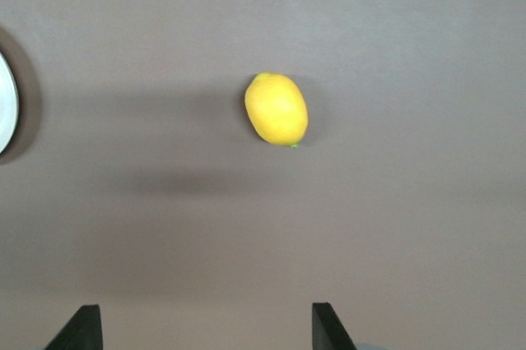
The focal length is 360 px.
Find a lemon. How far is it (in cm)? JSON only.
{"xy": [275, 103], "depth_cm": 35.8}
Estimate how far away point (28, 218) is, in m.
0.491
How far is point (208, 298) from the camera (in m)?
0.488
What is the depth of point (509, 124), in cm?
38.7
